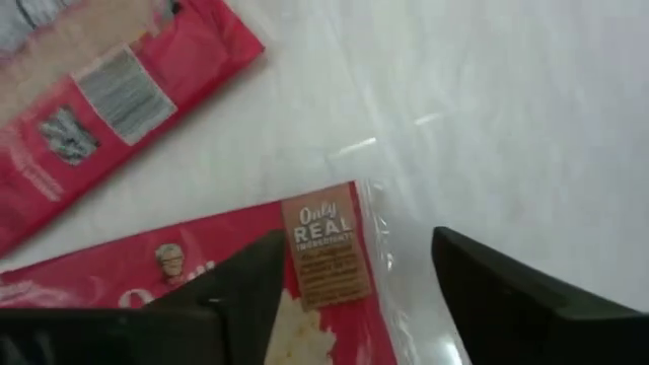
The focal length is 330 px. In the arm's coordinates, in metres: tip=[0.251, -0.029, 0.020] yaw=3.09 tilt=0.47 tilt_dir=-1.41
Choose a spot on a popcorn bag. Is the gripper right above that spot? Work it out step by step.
Popcorn bag: pixel (140, 272)
Where the gripper would land: (357, 237)
Error right in the picture ≈ -0.083 m
Error up in the picture ≈ -0.013 m
Picture right, in the arm's axes = (cos(yaw), sin(yaw)) = (cos(3.09), sin(3.09)) = (-0.999, 0.052)
Picture up, in the arm's axes = (-sin(yaw), cos(yaw)) = (-0.052, -0.999)
Move = error right * picture right + error up * picture up = -0.083 * (-0.999, 0.052) + (-0.013) * (-0.052, -0.999) = (0.084, 0.009) m
Goal = tip + move = (0.251, -0.029) + (0.084, 0.009) = (0.335, -0.020) m
Length of the move = sqrt(0.084^2 + 0.009^2) = 0.084 m
Lined up (within 0.02 m)? 0.084 >= 0.02, so no
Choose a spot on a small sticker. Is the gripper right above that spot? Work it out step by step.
Small sticker: pixel (320, 223)
Where the gripper would land: (357, 237)
Error right in the picture ≈ -0.013 m
Error up in the picture ≈ 0.005 m
Picture right, in the arm's axes = (cos(yaw), sin(yaw)) = (cos(3.09), sin(3.09)) = (-0.999, 0.052)
Picture up, in the arm's axes = (-sin(yaw), cos(yaw)) = (-0.052, -0.999)
Move = error right * picture right + error up * picture up = -0.013 * (-0.999, 0.052) + 0.005 * (-0.052, -0.999) = (0.013, -0.006) m
Goal = tip + move = (0.251, -0.029) + (0.013, -0.006) = (0.264, -0.035) m
Length of the move = sqrt(0.013^2 + (-0.006)^2) = 0.014 m
Lined up (within 0.02 m)? 0.014 < 0.02, so yes
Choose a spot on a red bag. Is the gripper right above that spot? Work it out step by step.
Red bag: pixel (118, 97)
Where the gripper would land: (357, 237)
Error right in the picture ≈ -0.098 m
Error up in the picture ≈ 0.057 m
Picture right, in the arm's axes = (cos(yaw), sin(yaw)) = (cos(3.09), sin(3.09)) = (-0.999, 0.052)
Picture up, in the arm's axes = (-sin(yaw), cos(yaw)) = (-0.052, -0.999)
Move = error right * picture right + error up * picture up = -0.098 * (-0.999, 0.052) + 0.057 * (-0.052, -0.999) = (0.095, -0.062) m
Goal = tip + move = (0.251, -0.029) + (0.095, -0.062) = (0.346, -0.091) m
Length of the move = sqrt(0.095^2 + (-0.062)^2) = 0.113 m
Lined up (within 0.02 m)? 0.113 >= 0.02, so no
